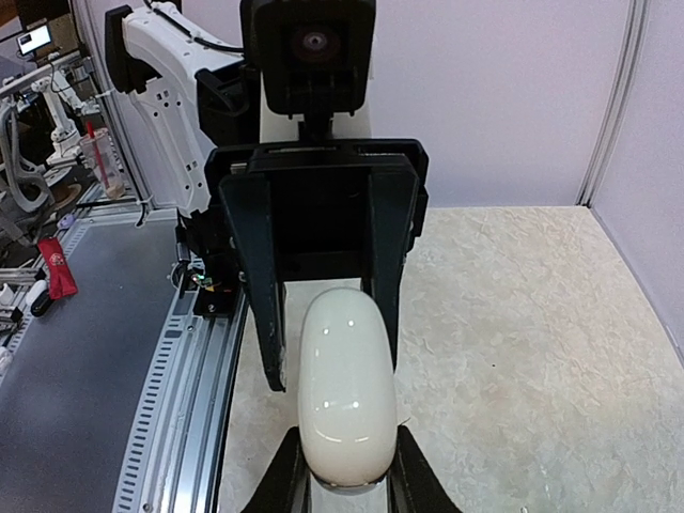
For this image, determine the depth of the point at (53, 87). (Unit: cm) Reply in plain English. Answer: The distance from the camera to the point at (53, 87) comes out to 67 cm.
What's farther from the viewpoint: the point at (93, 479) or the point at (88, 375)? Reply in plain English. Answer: Of the two, the point at (93, 479) and the point at (88, 375), the farther is the point at (88, 375).
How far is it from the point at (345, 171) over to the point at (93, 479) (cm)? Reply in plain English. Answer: From the point at (345, 171) to the point at (93, 479) it is 51 cm.
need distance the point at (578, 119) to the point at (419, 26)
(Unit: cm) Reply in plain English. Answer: Straight-line distance, the point at (578, 119) to the point at (419, 26): 39 cm.
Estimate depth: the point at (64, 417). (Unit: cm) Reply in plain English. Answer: The depth of the point at (64, 417) is 40 cm.
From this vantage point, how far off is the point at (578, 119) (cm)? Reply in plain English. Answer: The distance from the camera to the point at (578, 119) is 61 cm.
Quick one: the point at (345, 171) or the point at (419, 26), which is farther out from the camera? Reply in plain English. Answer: Comparing the point at (345, 171) and the point at (419, 26), the more distant object is the point at (419, 26).
